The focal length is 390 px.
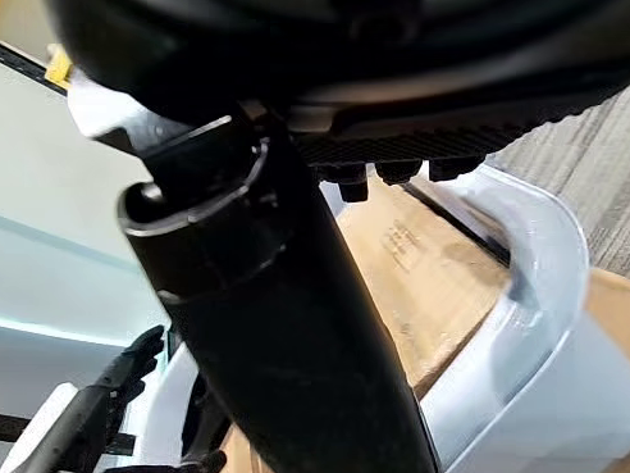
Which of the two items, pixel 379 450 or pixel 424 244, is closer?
pixel 379 450

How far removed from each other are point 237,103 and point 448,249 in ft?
0.924

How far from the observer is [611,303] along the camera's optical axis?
36.7cm

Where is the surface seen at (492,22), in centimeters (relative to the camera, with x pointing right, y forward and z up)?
(2.3, 4.9, 2.7)

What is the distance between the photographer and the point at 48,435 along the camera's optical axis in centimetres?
31.2

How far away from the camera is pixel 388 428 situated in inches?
3.03

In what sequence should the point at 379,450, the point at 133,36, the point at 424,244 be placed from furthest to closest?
the point at 424,244 → the point at 379,450 → the point at 133,36

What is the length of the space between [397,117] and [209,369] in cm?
5.5

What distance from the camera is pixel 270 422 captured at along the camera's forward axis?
2.90 inches

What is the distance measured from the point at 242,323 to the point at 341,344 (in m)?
0.018

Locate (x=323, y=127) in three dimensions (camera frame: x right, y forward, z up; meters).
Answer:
(0.002, 0.066, 0.018)

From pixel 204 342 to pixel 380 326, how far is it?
0.034m

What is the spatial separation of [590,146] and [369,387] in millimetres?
775

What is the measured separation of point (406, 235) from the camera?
1.195ft

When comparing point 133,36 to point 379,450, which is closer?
point 133,36

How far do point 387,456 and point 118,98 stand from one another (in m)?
0.083

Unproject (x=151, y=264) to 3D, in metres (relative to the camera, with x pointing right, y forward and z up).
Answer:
(-0.026, 0.064, -0.005)

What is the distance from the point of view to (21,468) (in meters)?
0.292

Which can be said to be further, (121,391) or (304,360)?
(121,391)

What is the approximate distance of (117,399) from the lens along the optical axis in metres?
0.355

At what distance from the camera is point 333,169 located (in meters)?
0.100

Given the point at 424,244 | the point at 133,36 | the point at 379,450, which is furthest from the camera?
the point at 424,244

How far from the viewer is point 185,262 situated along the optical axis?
0.206 ft
